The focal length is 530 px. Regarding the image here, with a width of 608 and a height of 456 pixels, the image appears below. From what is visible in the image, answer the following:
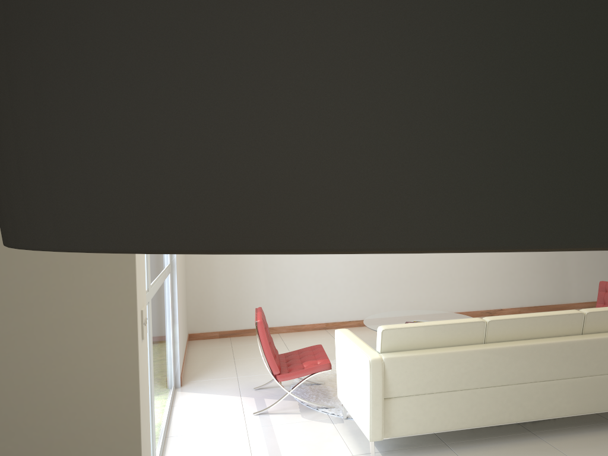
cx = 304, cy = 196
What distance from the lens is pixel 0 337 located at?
1707 millimetres

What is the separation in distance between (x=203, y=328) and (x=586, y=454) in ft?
16.9

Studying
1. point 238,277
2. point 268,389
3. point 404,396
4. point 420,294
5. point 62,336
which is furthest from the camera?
point 420,294

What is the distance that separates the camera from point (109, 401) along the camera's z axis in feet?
5.77

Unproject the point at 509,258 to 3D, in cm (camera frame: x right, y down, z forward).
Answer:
(328, 98, 839)

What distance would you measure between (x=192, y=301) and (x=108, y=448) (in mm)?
5839

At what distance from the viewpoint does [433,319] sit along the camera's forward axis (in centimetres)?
625

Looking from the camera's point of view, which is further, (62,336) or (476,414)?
(476,414)

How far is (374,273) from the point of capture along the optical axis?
7979 millimetres

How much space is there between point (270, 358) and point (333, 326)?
3362 millimetres

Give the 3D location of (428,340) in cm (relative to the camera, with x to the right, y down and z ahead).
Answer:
(87, 100, 366)

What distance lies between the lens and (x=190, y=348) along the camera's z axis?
6977 millimetres

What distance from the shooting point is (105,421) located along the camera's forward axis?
1753 millimetres

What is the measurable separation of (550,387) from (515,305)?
4.86 m

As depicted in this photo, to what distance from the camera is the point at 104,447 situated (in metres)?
1.75

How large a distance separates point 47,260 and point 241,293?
5.99 meters

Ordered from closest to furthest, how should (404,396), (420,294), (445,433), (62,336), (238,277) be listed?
(62,336) < (404,396) < (445,433) < (238,277) < (420,294)

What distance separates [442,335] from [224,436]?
6.22 ft

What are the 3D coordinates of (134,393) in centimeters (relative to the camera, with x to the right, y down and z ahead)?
(-57, 66, 177)

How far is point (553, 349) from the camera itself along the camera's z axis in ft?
12.3

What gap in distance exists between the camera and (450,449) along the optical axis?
148 inches

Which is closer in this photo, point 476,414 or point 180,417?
point 476,414

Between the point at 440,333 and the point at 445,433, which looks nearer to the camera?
the point at 440,333
